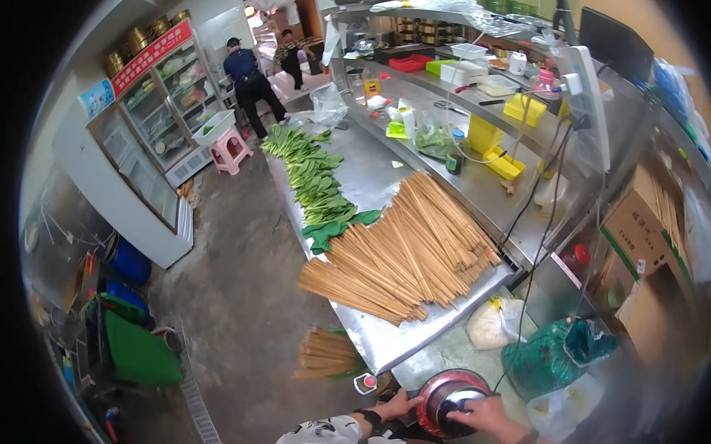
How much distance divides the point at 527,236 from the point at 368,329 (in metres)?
0.69

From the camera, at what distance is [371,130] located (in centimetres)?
129.8

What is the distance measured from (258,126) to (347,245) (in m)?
2.72

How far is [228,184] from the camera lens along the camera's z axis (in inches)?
94.60

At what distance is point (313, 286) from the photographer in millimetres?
807

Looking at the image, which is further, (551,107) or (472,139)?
(551,107)

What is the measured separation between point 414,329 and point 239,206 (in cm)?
204.4

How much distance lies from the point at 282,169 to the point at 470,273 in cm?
107.5

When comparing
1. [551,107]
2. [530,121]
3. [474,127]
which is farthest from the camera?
[551,107]

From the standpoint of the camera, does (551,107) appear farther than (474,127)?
Yes

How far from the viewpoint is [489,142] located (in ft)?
2.69

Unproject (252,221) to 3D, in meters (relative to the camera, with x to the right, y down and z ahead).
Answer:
(-0.937, -0.005, 1.995)

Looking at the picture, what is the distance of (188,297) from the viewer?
164.8cm

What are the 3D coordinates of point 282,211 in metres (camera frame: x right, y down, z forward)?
(-0.662, -0.093, 2.043)

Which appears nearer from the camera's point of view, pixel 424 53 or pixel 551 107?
pixel 424 53

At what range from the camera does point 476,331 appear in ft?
2.18

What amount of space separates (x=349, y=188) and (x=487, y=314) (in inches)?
31.58

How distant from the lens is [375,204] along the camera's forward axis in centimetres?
100.4

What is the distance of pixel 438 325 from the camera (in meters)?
0.65

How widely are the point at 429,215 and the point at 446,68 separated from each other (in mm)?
584

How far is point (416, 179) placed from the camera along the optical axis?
3.003ft

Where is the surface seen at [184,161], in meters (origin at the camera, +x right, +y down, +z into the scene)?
(-2.233, -0.775, 2.368)

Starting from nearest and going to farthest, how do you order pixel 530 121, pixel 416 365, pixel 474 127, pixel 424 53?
pixel 530 121 → pixel 416 365 → pixel 474 127 → pixel 424 53
